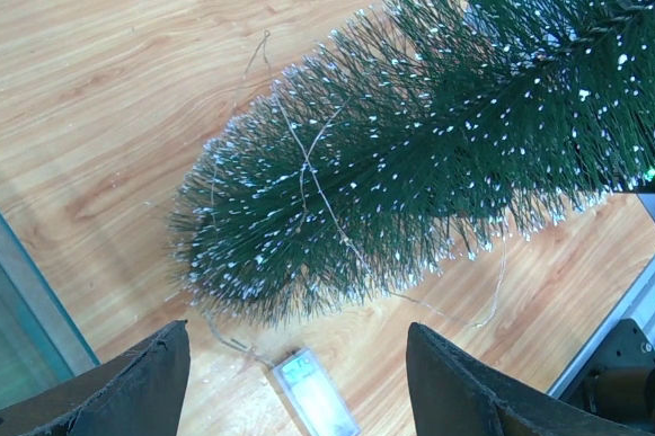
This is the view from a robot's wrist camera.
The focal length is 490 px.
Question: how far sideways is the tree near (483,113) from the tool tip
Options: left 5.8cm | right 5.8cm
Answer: right 5.8cm

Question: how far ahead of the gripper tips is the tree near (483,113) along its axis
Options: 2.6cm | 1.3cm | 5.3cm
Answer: 5.3cm

